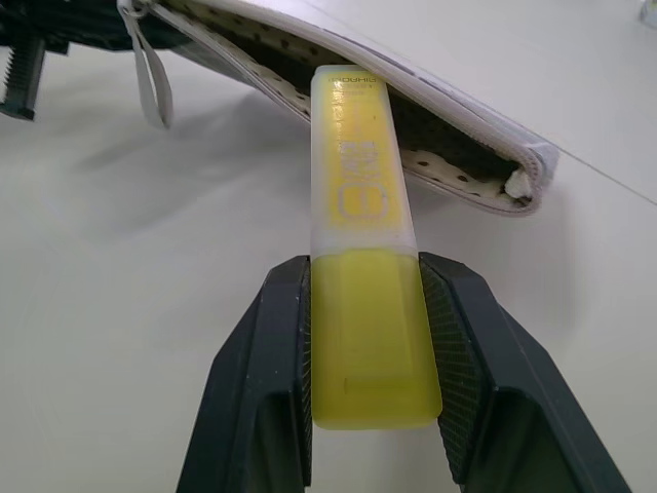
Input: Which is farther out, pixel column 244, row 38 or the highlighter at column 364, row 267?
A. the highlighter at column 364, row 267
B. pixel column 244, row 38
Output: B.
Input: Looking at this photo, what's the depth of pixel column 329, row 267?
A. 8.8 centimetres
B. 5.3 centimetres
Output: A.
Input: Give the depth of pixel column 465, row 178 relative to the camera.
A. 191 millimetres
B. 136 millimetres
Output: B.
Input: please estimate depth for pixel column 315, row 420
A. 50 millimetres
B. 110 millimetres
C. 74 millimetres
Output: C.
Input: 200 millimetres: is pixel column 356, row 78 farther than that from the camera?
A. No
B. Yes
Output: A.
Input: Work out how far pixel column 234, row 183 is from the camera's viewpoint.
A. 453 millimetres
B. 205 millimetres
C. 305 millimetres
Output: B.
